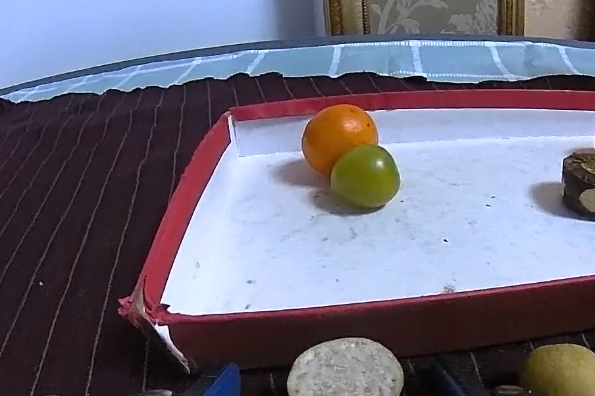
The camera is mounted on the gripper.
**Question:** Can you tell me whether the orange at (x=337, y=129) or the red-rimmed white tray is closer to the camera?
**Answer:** The red-rimmed white tray

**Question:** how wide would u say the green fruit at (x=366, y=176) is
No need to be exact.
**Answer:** Approximately 32 mm

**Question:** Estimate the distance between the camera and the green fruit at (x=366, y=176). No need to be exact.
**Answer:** Approximately 238 mm

